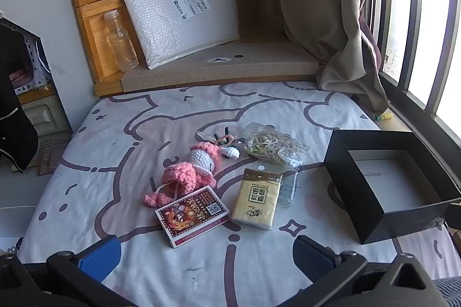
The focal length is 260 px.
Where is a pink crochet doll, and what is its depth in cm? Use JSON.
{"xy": [188, 172], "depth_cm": 35.9}
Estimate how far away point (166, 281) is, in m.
0.298
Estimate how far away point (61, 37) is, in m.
0.558
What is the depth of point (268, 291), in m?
0.277
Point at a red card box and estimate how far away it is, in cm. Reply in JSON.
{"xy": [192, 216], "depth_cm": 34.4}
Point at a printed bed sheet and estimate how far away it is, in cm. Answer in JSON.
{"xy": [152, 264], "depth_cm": 31.4}
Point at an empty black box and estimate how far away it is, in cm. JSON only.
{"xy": [393, 187], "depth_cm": 36.3}
